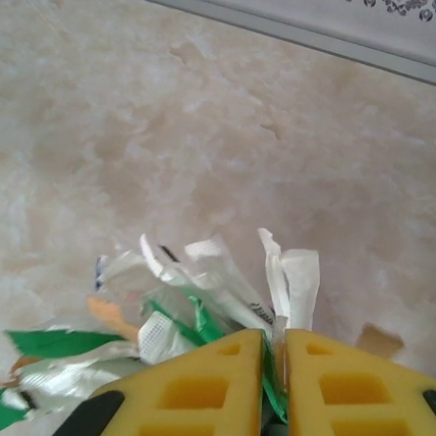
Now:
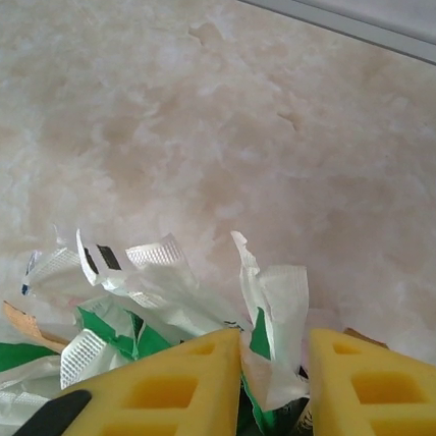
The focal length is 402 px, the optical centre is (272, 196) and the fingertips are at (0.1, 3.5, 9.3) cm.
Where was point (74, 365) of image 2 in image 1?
[149, 340]
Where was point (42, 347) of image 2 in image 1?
[107, 335]
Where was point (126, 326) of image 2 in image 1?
[174, 311]
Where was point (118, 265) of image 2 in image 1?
[177, 259]
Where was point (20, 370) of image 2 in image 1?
[95, 352]
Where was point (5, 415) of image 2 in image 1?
[86, 389]
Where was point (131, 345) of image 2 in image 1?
[192, 321]
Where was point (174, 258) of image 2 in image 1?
[221, 250]
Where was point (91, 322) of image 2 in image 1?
[158, 306]
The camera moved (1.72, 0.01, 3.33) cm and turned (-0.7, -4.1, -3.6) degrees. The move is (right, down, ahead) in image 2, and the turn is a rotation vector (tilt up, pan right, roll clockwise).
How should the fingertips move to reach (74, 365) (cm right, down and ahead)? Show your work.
Same point in image 1: (149, 340)
Lens distortion: small
With the camera's turn undone = (149, 340) rotated by (0.7, 4.1, 3.6) degrees = (172, 325)
Shift in x = 172 - 74 = 98 px
Pixels from centre = 172 - 272 = -100 px
Depth = (focal length × move right - pixels from centre × move ahead) / shift = (402 × 1.72 - (-100) × 3.33) / 98 = (691.44 - (-333)) / 98 = 1024.44 / 98 = 10.5 cm
Right of the camera = (x - centre x) × depth / focal length = (74 - 272) × 10.5 / 402 = -5.2 cm
Down from the camera = (y - centre y) × depth / focal length = (365 - 196) × 10.5 / 402 = 4.4 cm
From the fingertips = (right, down, depth) - fingertips = (-5.2, 4.4, 10.5) - (0.1, 3.5, 9.3) = (-5.3, 0.9, 1.2) cm
Would closing now pinch that exact spot? no
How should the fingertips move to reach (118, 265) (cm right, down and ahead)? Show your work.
Same point in image 1: (177, 259)
Lens distortion: small
With the camera's turn undone = (177, 259) rotated by (0.7, 4.1, 3.6) degrees = (204, 248)
Shift in x = 204 - 118 = 86 px
Pixels from centre = 204 - 272 = -68 px
Depth = (focal length × move right - pixels from centre × move ahead) / shift = (402 × 1.72 - (-68) × 3.33) / 86 = (691.44 - (-226.44)) / 86 = 917.88 / 86 = 10.7 cm
Right of the camera = (x - centre x) × depth / focal length = (118 - 272) × 10.7 / 402 = -4.1 cm
Down from the camera = (y - centre y) × depth / focal length = (265 - 196) × 10.7 / 402 = 1.8 cm
From the fingertips = (right, down, depth) - fingertips = (-4.1, 1.8, 10.7) - (0.1, 3.5, 9.3) = (-4.2, -1.7, 1.4) cm
Would closing now pinch that exact spot? no
